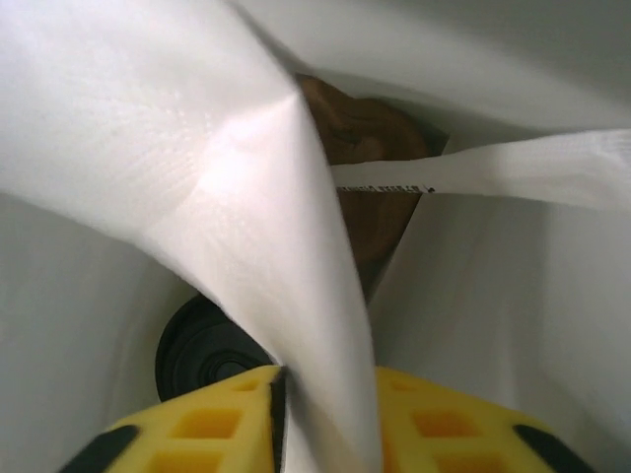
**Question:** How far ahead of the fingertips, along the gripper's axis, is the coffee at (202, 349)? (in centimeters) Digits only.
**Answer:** 7.1

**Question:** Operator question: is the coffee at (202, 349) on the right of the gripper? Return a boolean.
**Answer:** False

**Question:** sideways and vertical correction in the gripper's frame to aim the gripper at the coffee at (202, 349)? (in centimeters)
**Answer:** left 5.5, then down 5.3

